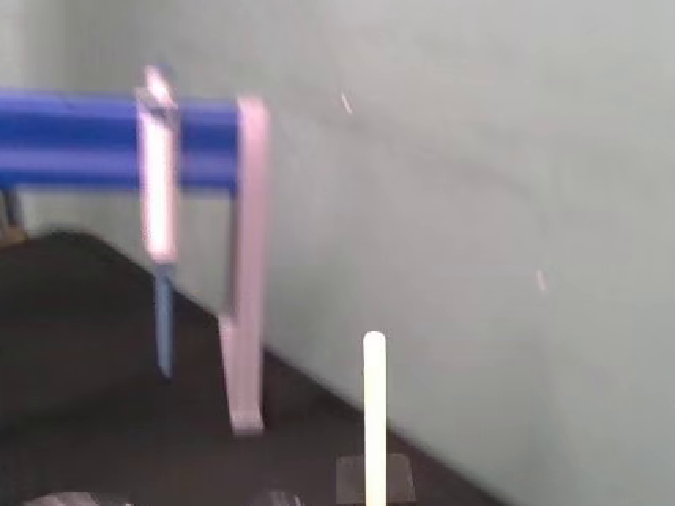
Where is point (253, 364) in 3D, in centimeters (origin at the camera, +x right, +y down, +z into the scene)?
(-7.3, 9.7, 53.6)

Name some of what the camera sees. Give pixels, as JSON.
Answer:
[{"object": "pale rod", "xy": [374, 413]}]

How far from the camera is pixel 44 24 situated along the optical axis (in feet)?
4.197

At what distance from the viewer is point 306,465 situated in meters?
0.526

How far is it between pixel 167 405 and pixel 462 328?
41.9 centimetres

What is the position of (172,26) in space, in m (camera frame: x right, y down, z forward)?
(-0.274, -0.378, 1.026)

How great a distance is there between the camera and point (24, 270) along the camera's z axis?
2.438 ft

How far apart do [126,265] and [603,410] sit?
0.607m

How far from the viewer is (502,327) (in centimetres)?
79.1

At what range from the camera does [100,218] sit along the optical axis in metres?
1.389

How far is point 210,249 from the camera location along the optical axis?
114.1 cm

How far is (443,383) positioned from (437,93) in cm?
40.1

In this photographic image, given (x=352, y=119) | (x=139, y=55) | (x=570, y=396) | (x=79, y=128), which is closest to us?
(x=79, y=128)

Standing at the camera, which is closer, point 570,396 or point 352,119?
point 570,396

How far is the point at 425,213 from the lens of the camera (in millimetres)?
816

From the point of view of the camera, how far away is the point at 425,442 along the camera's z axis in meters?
0.938

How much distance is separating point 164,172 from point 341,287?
52.9cm
